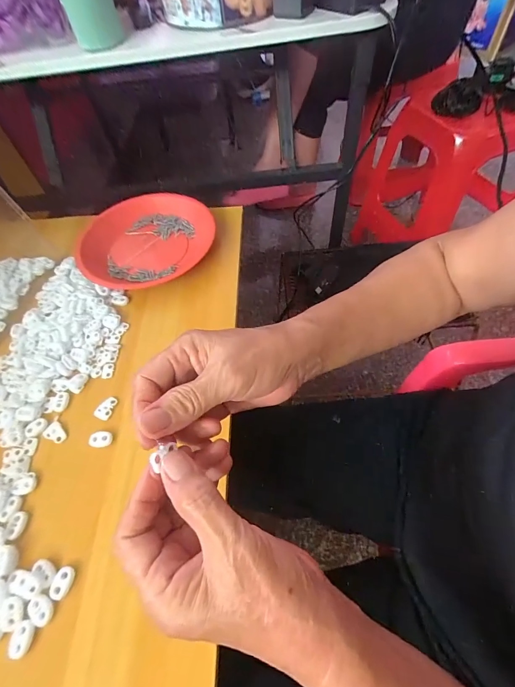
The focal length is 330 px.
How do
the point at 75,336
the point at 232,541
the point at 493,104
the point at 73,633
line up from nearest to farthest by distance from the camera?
1. the point at 232,541
2. the point at 73,633
3. the point at 75,336
4. the point at 493,104

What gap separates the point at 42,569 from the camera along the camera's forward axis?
0.28 meters

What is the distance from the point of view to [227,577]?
0.16 meters

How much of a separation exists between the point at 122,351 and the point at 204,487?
261 millimetres

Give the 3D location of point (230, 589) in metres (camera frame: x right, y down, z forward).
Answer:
(-0.013, 0.118, 0.159)

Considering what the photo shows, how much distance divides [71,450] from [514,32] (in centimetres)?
279.9

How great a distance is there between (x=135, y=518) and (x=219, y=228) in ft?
1.42

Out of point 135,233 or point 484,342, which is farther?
point 135,233

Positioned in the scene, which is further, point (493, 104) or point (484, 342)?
point (493, 104)

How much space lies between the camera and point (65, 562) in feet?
0.93

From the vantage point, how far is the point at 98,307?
0.42 m

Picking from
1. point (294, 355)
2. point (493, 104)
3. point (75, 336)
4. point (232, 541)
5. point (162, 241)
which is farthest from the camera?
point (493, 104)

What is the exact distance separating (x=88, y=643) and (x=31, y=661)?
1.60 inches

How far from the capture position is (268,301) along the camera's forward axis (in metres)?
1.12

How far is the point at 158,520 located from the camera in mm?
200

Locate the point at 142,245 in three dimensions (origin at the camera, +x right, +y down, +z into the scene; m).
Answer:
(-0.173, -0.148, 0.499)

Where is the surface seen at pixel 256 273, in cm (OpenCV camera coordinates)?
(-0.4, -24.6, 117.4)

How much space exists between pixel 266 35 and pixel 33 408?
1.890 feet

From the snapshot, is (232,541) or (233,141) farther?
(233,141)

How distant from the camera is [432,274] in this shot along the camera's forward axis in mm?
331

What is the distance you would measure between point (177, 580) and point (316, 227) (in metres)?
1.26

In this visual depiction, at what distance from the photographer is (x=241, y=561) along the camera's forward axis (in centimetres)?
16.0

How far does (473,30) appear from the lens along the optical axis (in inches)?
67.95
